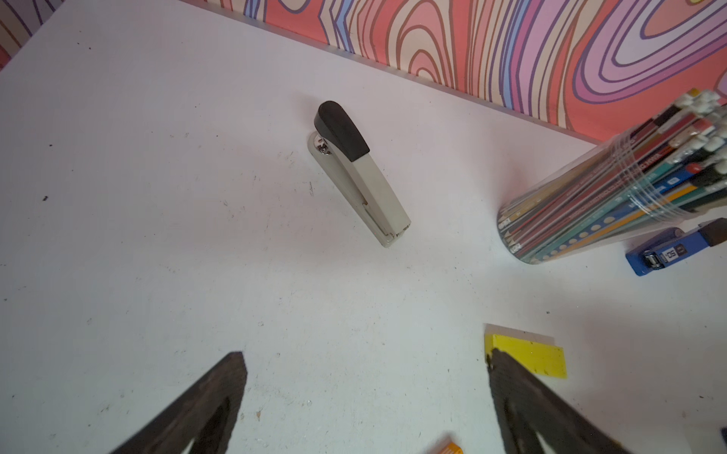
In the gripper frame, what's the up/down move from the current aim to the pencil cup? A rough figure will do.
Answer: 3 mm up
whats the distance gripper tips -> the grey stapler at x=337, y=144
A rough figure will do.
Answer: 196 mm
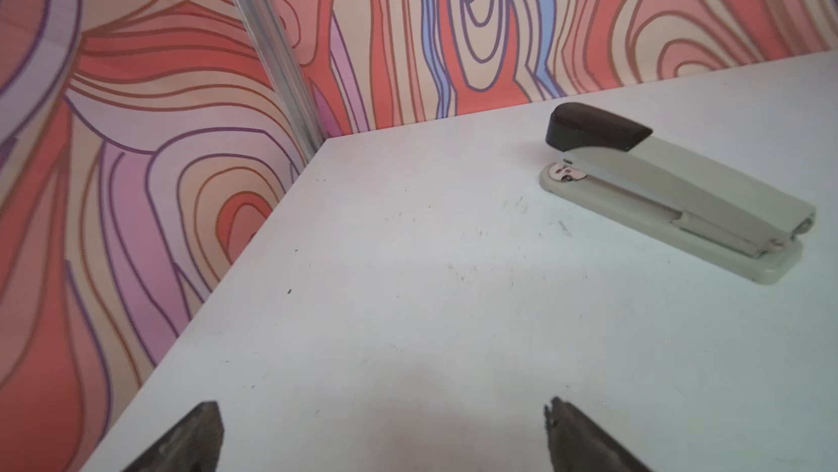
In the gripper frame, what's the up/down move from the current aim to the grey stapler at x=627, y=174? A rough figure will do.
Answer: 19 mm up
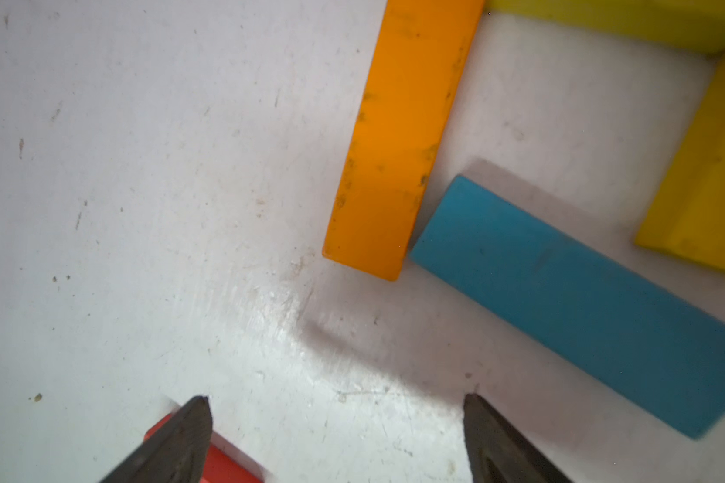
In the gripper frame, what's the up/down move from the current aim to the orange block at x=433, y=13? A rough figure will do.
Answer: 107 mm up
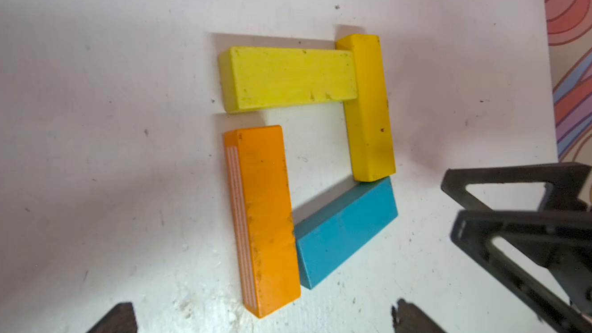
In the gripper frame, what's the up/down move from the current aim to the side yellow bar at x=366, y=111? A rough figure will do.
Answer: 22 mm up
